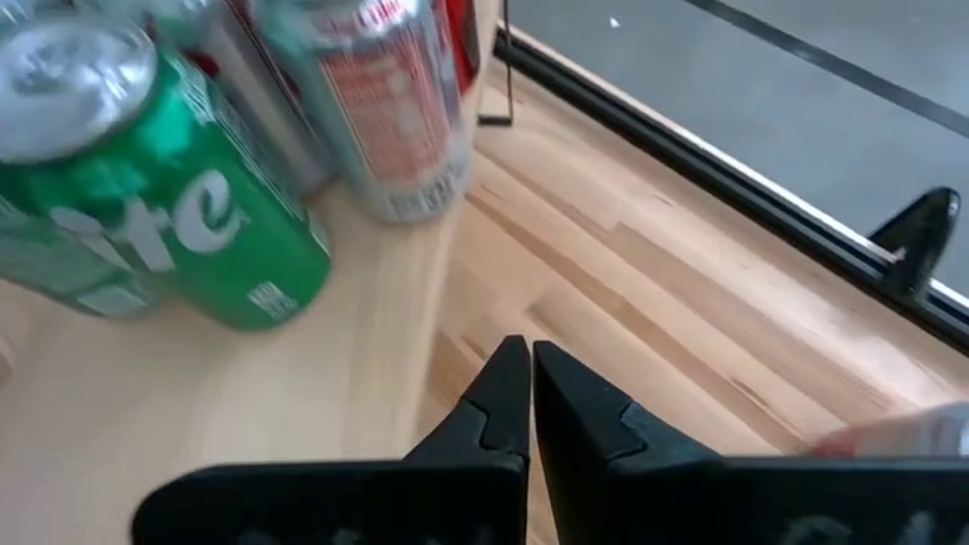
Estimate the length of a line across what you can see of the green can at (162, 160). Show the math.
True span ≈ 6.2 cm
Edge pixels: (106, 257), (209, 82)
Apparent span = √((209 − 106)² + (257 − 82)²) = 203 px
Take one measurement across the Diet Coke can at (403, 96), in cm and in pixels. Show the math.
True span ≈ 5.8 cm
Edge pixels: (311, 115), (458, 86)
Apparent span = √((458 − 311)² + (115 − 86)²) = 150 px
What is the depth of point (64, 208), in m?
0.130
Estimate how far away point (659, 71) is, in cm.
158.5
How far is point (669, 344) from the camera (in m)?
0.361
